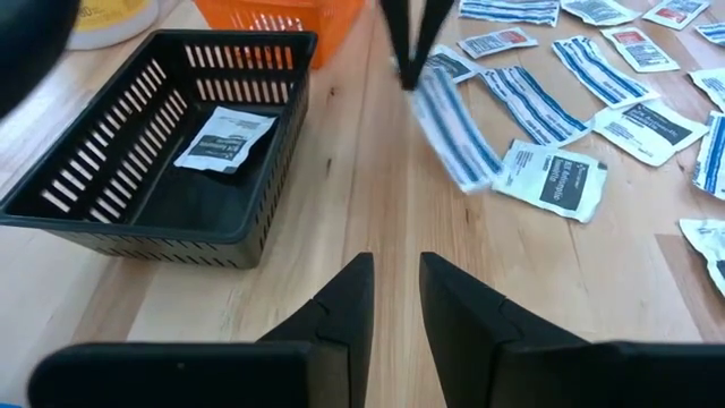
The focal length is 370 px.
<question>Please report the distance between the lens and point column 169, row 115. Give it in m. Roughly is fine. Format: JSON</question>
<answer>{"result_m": 0.25}</answer>
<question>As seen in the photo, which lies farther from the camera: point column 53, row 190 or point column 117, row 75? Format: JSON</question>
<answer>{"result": "point column 117, row 75"}</answer>
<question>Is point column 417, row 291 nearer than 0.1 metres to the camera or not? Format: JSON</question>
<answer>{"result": false}</answer>
